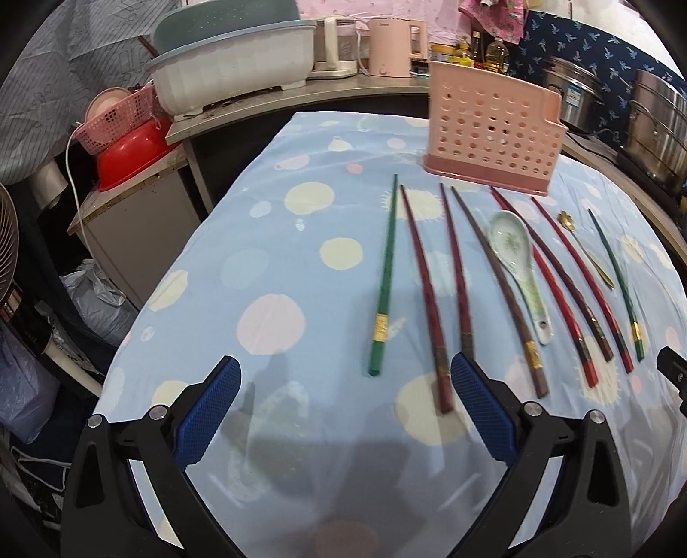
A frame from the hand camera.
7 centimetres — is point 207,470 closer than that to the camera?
no
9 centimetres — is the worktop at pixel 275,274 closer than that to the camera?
no
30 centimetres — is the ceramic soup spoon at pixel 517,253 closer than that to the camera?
yes
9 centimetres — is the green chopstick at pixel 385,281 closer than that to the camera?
no
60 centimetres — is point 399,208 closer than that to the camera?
yes
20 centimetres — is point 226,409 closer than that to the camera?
yes
